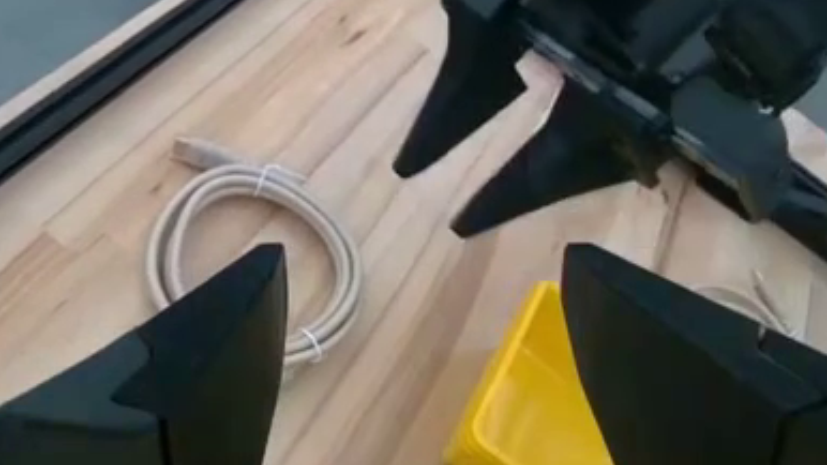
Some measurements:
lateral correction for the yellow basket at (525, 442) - Right.
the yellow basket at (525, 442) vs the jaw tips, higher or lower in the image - Lower.
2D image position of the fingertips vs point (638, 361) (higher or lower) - Higher.
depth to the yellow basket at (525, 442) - 16.5 in.
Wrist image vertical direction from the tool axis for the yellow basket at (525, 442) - Down.
